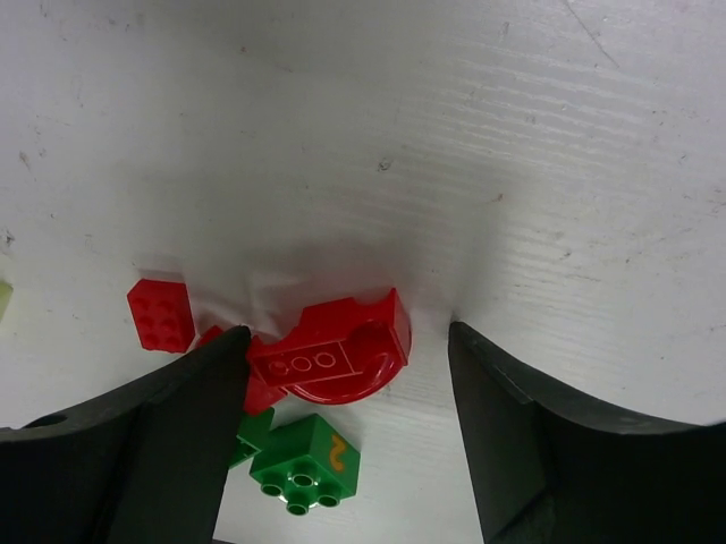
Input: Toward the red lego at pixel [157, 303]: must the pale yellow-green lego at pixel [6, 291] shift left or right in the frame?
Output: right
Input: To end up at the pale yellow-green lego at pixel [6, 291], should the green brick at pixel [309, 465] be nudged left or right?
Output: left
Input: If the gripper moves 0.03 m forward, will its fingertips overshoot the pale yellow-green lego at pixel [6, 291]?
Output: yep
